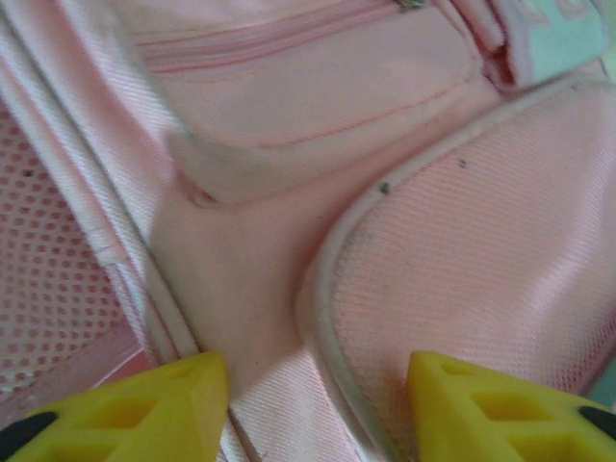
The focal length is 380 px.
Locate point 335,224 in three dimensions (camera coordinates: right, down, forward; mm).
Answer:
(7, -1, 102)

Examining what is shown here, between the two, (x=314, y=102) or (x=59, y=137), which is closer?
(x=59, y=137)

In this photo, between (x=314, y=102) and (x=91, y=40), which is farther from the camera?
(x=314, y=102)

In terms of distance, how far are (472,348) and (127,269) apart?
98mm

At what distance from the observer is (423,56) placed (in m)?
0.130

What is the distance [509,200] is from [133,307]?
0.124 metres

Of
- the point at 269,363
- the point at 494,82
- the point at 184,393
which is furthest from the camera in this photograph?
the point at 494,82

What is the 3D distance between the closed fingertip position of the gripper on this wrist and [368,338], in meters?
0.015

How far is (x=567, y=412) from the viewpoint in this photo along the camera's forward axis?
62 millimetres

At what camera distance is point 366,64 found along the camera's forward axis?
11.8cm

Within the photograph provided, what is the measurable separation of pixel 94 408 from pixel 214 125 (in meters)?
0.062

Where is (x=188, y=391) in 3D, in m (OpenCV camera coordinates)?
(-0.023, 0.031, 0.071)

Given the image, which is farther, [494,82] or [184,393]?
[494,82]

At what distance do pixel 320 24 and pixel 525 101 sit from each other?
0.295 ft

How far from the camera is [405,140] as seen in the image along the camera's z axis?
0.408 feet

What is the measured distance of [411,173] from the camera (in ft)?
0.373

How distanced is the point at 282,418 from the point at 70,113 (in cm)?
8.8

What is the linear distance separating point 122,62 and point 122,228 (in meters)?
0.036

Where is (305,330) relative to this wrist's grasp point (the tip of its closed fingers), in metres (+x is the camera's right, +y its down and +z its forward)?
(-0.002, -0.009, 0.002)

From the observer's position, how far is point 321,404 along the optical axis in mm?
102

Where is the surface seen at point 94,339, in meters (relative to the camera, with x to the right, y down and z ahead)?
(-0.050, 0.026, 0.088)

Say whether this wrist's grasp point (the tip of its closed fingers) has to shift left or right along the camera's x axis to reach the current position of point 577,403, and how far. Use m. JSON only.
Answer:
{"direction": "right", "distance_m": 0.045}

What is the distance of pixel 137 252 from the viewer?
0.277ft

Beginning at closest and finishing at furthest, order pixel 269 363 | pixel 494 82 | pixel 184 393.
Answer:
1. pixel 184 393
2. pixel 269 363
3. pixel 494 82

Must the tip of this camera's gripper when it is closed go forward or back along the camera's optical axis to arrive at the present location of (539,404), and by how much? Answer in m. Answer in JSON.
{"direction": "back", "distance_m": 0.028}

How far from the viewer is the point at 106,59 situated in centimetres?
8.1

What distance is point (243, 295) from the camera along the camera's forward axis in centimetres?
9.3
